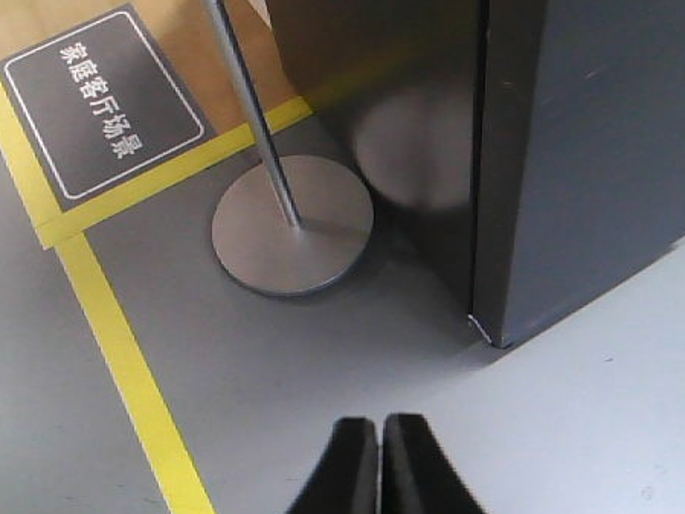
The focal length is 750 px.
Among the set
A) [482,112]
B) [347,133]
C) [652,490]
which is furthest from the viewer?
[347,133]

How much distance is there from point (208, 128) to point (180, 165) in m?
0.09

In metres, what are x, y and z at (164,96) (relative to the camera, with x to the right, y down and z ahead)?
(-0.338, -0.305, 1.444)

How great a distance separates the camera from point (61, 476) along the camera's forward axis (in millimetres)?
1120

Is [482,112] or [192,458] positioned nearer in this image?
[482,112]

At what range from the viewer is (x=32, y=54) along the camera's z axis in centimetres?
154.0

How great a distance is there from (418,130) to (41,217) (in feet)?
2.54

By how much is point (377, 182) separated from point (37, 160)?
2.145 feet

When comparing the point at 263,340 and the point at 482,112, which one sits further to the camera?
the point at 263,340

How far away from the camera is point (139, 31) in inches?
60.23

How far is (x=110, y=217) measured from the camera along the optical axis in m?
1.32

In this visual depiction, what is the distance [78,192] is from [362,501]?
1.37m

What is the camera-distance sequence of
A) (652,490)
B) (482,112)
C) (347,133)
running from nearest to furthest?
(482,112) → (652,490) → (347,133)

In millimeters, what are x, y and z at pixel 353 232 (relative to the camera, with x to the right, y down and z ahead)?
(18, -39, 1206)

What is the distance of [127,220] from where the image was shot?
4.326 feet

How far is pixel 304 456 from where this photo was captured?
108.0 centimetres

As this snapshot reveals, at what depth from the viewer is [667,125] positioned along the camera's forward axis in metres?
0.80

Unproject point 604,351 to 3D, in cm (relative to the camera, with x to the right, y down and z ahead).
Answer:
(38.8, 14.0, 108.9)

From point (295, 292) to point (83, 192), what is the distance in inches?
18.24

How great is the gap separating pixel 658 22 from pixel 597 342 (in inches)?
22.77

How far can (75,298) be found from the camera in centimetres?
125.8

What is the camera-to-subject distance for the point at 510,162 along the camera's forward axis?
2.336 ft
